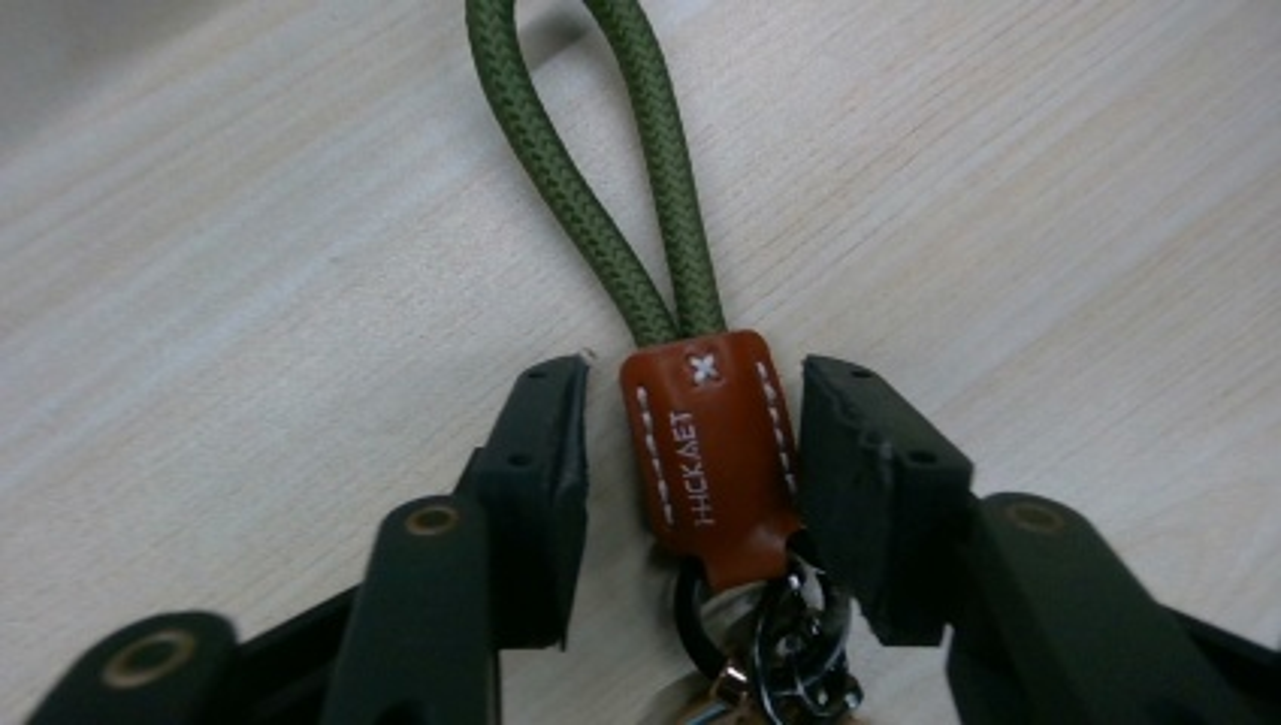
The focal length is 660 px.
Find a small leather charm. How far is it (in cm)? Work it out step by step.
Position in the image: (708, 421)
Edge pixels: (692, 338), (743, 584)
Size in pixels = √((743 - 692)² + (584 - 338)²) = 251 px
Real size ≈ 4.1 cm
Distance = focal length × real size / size in pixels = 660 × 4.1 / 251 = 10.8 cm
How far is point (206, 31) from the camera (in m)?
0.11
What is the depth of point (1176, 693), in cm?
4.6
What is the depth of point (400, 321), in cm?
11.0
